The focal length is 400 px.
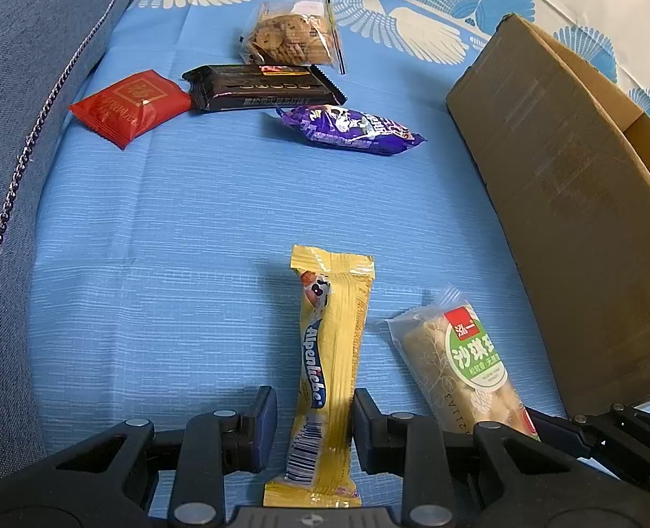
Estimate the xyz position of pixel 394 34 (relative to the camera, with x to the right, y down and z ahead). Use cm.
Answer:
(9.3, -31.0, 47.0)

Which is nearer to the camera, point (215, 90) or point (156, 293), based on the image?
point (156, 293)

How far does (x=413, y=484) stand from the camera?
66 millimetres

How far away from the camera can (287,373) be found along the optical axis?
0.583 feet

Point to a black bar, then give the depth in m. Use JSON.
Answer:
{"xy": [267, 85], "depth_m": 0.272}

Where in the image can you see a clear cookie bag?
(294, 37)

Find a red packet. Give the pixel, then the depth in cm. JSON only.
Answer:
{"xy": [129, 105], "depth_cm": 21.9}

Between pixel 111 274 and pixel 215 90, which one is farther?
pixel 215 90

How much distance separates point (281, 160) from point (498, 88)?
0.217 metres

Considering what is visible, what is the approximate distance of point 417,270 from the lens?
24.6 cm

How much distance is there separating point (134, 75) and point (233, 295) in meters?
0.184

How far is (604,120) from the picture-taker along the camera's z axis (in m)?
0.211

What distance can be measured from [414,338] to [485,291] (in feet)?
0.308

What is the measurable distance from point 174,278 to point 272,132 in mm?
135

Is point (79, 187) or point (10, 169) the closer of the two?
point (10, 169)

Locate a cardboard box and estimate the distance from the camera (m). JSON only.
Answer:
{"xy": [595, 221], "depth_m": 0.222}

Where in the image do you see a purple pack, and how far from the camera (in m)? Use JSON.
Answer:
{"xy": [353, 129], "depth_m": 0.275}

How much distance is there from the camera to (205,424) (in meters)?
0.092

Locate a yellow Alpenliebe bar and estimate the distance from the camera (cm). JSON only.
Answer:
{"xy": [332, 366], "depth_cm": 14.8}

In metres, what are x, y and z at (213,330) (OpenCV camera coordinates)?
(-0.051, 0.030, 0.176)

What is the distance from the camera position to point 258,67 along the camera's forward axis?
0.285 meters

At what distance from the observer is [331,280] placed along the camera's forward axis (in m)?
0.169

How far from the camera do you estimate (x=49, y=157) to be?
19.0 centimetres
